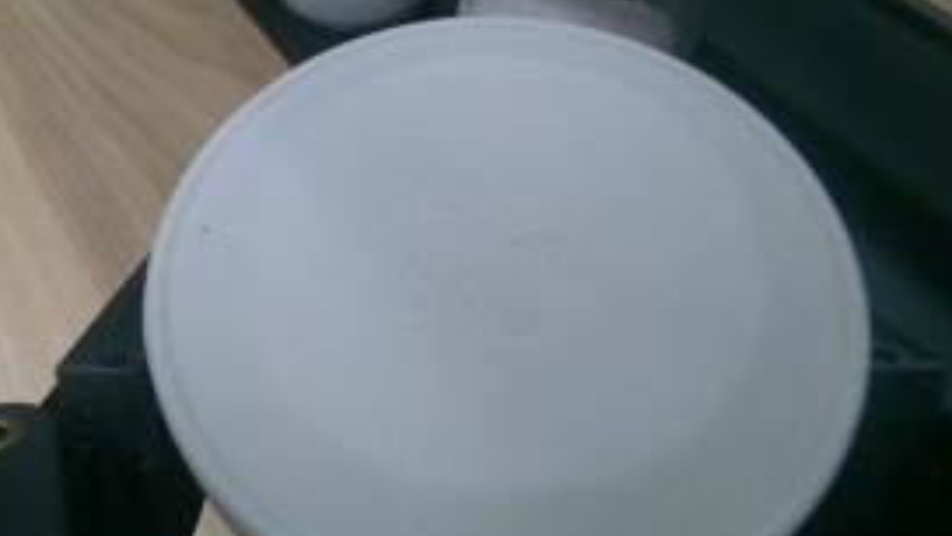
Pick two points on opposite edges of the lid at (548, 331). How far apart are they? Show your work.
Actual size ≈ 6.6 cm
Opposite edges: (145, 331), (869, 331)
Apparent size = 869 − 145 = 724 px
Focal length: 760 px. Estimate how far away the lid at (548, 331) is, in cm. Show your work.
Distance from the camera = focal length × actual size / apparent size = 760 × 6.6 / 724 = 6.9 cm
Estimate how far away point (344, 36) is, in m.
0.257
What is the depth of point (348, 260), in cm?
7.3
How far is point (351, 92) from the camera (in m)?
0.083
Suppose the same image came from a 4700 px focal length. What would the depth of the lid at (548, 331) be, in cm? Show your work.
Distance from the camera = focal length × actual size / apparent size = 4700 × 6.6 / 724 = 42.8 cm
